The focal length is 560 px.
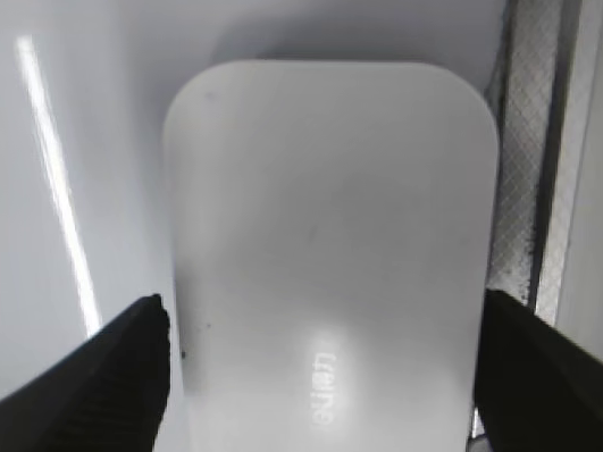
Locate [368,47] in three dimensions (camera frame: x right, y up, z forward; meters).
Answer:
(0.015, 0.040, 0.123)

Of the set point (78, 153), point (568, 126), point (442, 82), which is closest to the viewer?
point (442, 82)

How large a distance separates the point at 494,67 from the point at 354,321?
2.48 inches

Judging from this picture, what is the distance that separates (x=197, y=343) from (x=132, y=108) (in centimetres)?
6.0

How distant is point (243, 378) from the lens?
4.79 inches

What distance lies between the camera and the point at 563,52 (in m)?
0.115

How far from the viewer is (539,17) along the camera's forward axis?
0.373 feet

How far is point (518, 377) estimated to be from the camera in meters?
0.094

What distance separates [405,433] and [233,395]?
0.128 ft

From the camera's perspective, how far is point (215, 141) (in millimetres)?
107

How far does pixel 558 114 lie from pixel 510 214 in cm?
2.5

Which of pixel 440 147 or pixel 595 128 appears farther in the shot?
pixel 595 128

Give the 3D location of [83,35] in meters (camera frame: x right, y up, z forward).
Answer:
(-0.051, 0.044, 0.132)

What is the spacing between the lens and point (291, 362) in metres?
0.119

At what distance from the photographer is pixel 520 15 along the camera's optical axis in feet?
0.374

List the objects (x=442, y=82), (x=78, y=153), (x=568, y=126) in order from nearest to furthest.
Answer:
(x=442, y=82) → (x=568, y=126) → (x=78, y=153)

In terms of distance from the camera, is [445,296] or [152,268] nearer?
[445,296]

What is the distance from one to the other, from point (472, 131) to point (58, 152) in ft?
0.339

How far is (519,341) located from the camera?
0.093 metres

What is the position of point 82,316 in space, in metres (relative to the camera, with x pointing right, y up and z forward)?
(-0.063, -0.026, 0.166)

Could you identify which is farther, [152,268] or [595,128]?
[152,268]

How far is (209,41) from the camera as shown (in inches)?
5.04
